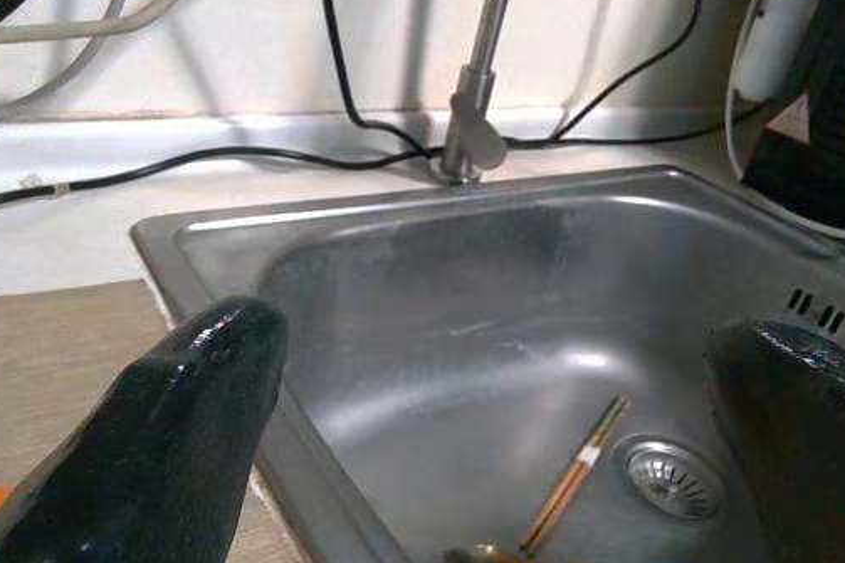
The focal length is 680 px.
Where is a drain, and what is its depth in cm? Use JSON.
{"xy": [671, 476], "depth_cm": 60.1}
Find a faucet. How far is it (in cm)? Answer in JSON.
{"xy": [484, 150], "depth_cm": 52.5}
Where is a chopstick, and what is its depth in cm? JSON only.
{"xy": [570, 484], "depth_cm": 56.3}
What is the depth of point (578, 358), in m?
0.685
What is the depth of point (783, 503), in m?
0.082
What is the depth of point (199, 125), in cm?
48.8
